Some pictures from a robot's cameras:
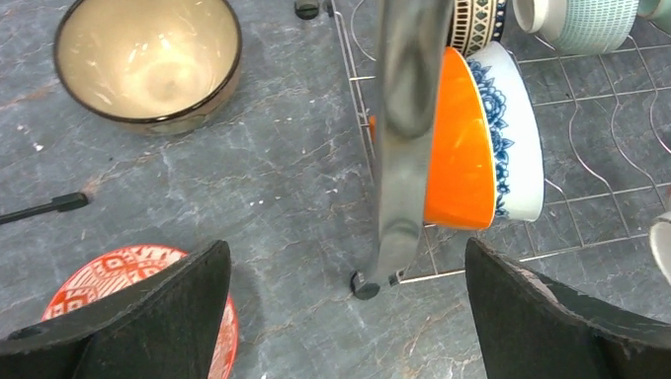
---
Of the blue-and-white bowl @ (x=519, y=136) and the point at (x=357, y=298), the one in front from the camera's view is the blue-and-white bowl @ (x=519, y=136).
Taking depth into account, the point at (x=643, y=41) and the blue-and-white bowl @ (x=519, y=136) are 31.8 cm apart.
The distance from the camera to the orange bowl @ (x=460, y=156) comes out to 22.4 cm.
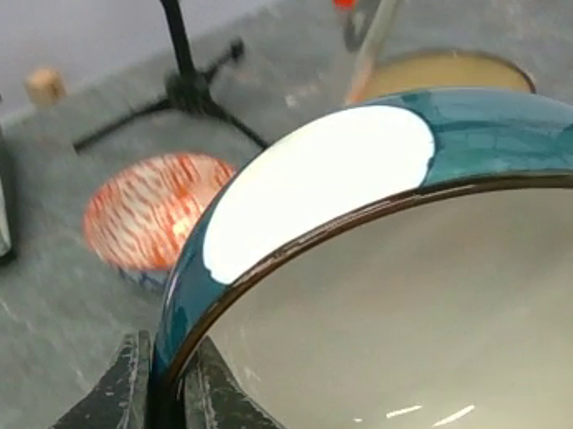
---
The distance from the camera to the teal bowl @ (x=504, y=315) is 17.7 cm.
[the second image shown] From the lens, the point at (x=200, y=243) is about 12.3 cm away.
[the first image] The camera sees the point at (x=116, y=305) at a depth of 9.1 cm.
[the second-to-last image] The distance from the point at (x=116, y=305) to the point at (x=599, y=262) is 37.2 cm.
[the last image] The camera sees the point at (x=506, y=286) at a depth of 17.4 cm.
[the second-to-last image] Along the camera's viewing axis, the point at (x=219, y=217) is 34.1 cm out.
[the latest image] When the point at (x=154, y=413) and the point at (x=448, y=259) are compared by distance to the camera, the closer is the point at (x=154, y=413).
